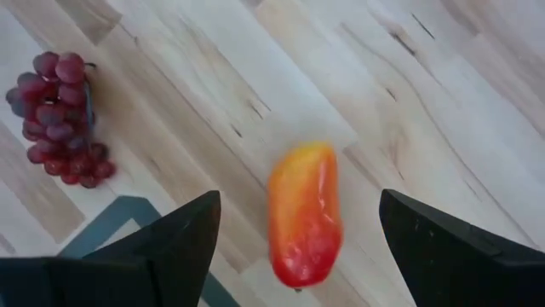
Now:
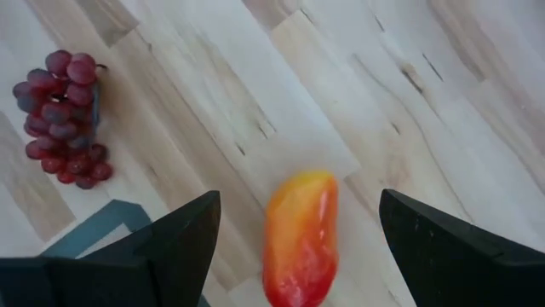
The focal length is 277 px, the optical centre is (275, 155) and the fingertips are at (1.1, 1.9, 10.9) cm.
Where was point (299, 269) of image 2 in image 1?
[303, 239]
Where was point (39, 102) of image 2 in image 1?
[33, 106]
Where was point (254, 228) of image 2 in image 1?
[256, 207]
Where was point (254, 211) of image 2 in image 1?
[255, 189]
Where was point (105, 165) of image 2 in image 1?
[106, 163]
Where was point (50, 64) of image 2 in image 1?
[39, 67]
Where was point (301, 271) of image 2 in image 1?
[304, 241]
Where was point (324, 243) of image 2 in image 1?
[326, 212]
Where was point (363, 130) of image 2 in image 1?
[357, 99]
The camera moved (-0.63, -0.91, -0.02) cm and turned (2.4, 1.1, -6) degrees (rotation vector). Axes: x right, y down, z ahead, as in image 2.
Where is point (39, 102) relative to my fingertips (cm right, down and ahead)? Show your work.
In image 1: (33, 106)
Lens distortion: small, but the shift is too small to rely on once the turn is undone
Estimated depth ≈ 22.6 cm
Right of the camera ≈ -19.5 cm
Down from the camera ≈ -4.4 cm
From the fingertips = (right, down, depth) − fingertips = (-19.5, -4.4, 22.6) − (1.1, 1.9, 10.9) = (-20.6, -6.3, 11.7) cm
Between the fingers? no
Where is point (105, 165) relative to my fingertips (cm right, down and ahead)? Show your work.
In image 1: (106, 163)
Lens distortion: small
Corrected for the turn = (106, 163) rotated by (-2.4, -1.1, 6) degrees = (98, 157)
Parallax in y = 157 − 165 = -8 px, too small to triangulate
Estimated depth ≈ 26.8 cm
Right of the camera ≈ -16.7 cm
Down from the camera ≈ 0.9 cm
From the fingertips = (right, down, depth) − fingertips = (-16.7, 0.9, 26.8) − (1.1, 1.9, 10.9) = (-17.8, -1.0, 15.9) cm
Between the fingers? no
